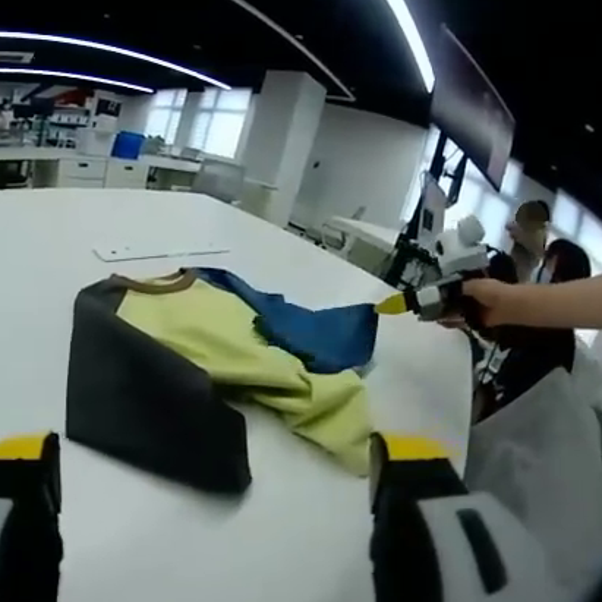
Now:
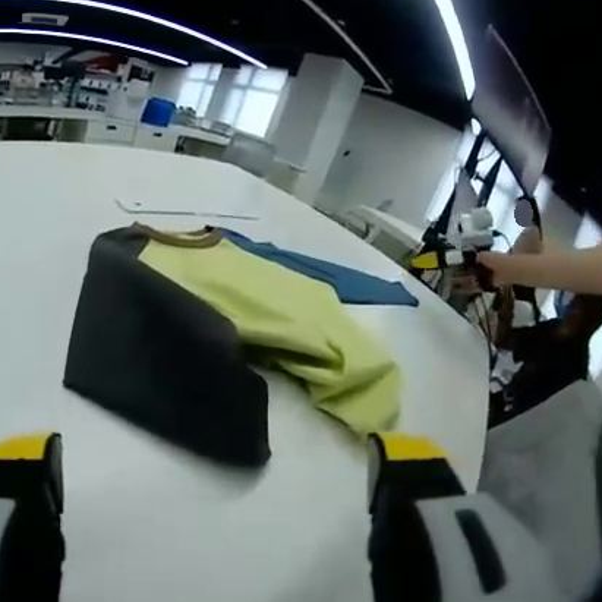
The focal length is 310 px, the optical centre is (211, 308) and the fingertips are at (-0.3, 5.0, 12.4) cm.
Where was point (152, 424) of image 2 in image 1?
[142, 461]
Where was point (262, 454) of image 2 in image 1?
[244, 481]
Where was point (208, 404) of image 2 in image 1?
[191, 443]
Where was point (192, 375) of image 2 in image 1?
[174, 419]
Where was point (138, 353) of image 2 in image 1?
[125, 402]
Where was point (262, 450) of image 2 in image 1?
[244, 477]
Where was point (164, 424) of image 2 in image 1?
[153, 460]
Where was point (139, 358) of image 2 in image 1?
[127, 406]
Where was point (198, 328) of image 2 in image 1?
[175, 376]
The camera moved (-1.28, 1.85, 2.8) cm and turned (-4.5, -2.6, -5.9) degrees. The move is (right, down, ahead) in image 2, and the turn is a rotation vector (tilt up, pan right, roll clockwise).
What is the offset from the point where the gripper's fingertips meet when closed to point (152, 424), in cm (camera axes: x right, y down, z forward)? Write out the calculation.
In image 1: (142, 461)
Lens distortion: too large to triangulate
Estimated depth ~ 18.0 cm
Right of the camera ~ -3.7 cm
Down from the camera ~ 7.1 cm
Offset = (right, down, depth) - fingertips = (-3.7, 7.1, 18.0) - (-0.3, 5.0, 12.4) = (-3.4, 2.1, 5.6) cm
If I closed now, would that point be between the fingertips? no
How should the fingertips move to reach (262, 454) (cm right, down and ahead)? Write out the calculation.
In image 1: (244, 481)
Lens distortion: too large to triangulate
Estimated depth ~ 17.3 cm
Right of the camera ~ 3.2 cm
Down from the camera ~ 8.9 cm
Offset = (right, down, depth) - fingertips = (3.2, 8.9, 17.3) - (-0.3, 5.0, 12.4) = (3.5, 3.9, 4.9) cm
If I closed now, would that point be between the fingertips? no
